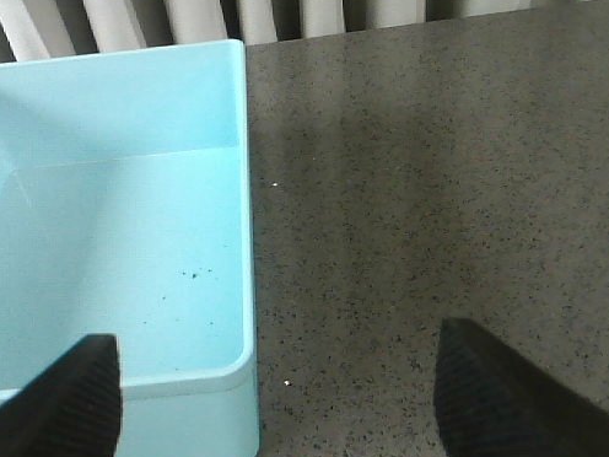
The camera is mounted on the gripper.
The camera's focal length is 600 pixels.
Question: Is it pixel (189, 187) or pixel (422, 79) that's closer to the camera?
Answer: pixel (189, 187)

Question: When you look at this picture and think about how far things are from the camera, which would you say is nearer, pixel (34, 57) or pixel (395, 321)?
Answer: pixel (395, 321)

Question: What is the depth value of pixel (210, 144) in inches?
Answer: 21.5 inches

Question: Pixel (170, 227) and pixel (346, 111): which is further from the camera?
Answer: pixel (346, 111)

